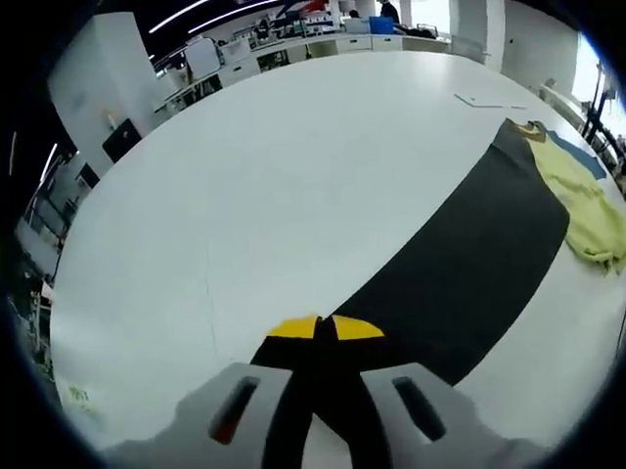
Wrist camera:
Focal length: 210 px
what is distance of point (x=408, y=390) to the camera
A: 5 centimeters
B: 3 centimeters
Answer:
A: 5 centimeters
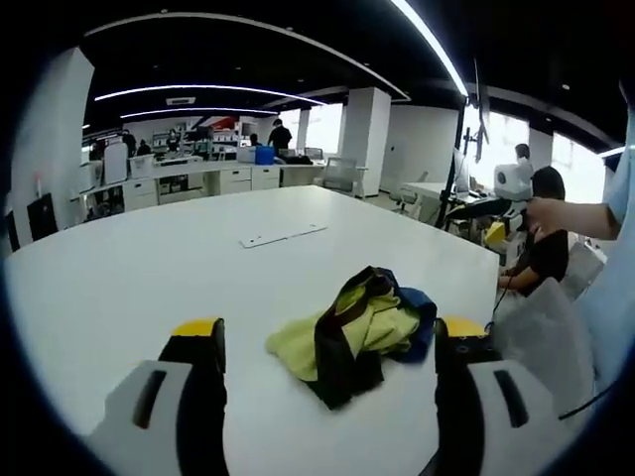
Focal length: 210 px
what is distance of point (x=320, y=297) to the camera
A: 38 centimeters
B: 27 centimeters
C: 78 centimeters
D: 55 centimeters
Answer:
A: 38 centimeters
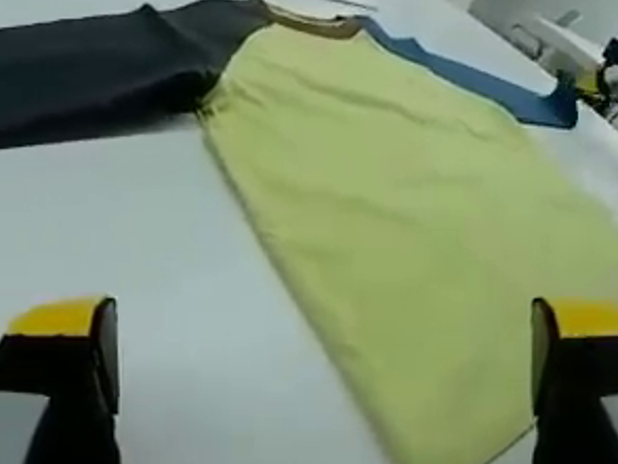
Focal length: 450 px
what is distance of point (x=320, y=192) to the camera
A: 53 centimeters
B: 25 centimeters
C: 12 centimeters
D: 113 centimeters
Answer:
B: 25 centimeters
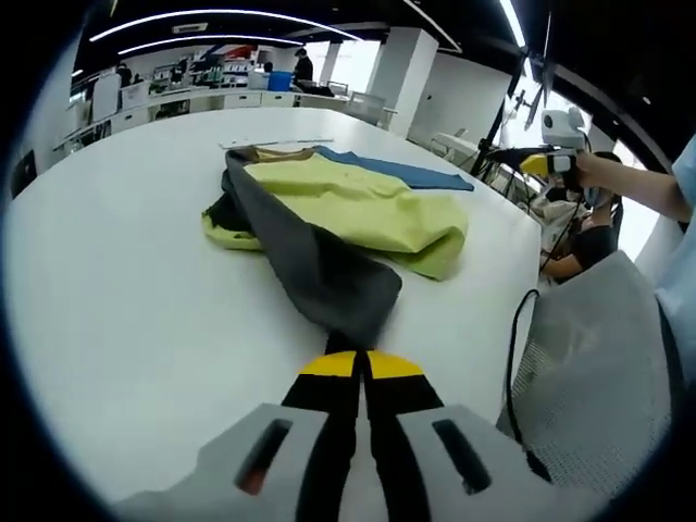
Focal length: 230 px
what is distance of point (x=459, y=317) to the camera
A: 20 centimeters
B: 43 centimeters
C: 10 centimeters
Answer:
A: 20 centimeters
